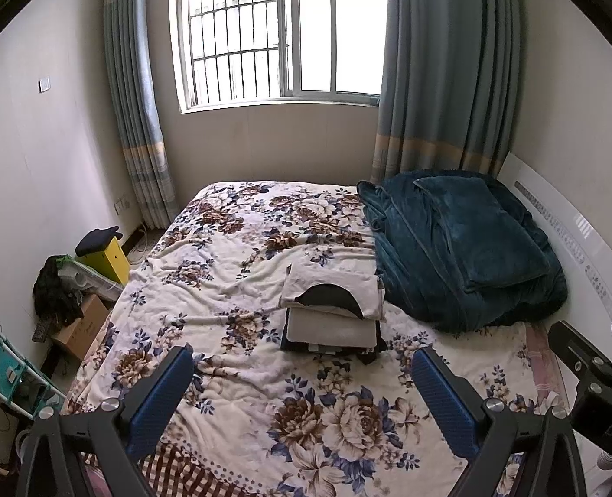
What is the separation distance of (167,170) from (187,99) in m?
0.560

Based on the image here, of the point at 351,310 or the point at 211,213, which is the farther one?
the point at 211,213

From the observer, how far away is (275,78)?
1567 millimetres

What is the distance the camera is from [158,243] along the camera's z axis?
1.118 meters

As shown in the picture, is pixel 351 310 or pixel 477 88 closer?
pixel 351 310

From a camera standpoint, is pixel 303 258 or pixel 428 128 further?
pixel 428 128

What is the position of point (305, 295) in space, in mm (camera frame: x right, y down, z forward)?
(0, 131, 733)

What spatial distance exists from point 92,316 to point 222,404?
3.285 ft

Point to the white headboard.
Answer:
(576,235)

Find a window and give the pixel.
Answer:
[281, 40]

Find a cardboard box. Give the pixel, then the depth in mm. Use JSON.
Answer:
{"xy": [81, 327], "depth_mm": 939}

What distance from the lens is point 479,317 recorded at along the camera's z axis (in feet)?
2.426

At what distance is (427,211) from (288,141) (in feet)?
3.273

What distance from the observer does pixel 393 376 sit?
667 millimetres

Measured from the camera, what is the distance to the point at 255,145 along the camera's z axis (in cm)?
165.8

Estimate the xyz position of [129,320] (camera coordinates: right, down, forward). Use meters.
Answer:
(-0.616, 0.243, 0.758)

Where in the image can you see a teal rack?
(4, 374)

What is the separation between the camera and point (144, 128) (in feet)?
4.735

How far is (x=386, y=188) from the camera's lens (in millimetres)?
1274

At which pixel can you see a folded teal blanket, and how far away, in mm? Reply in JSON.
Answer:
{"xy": [463, 248], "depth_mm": 831}

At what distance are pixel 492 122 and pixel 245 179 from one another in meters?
1.673

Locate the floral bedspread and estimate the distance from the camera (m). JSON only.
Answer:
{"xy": [255, 401], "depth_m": 0.591}

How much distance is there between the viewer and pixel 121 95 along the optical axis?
1.261 m
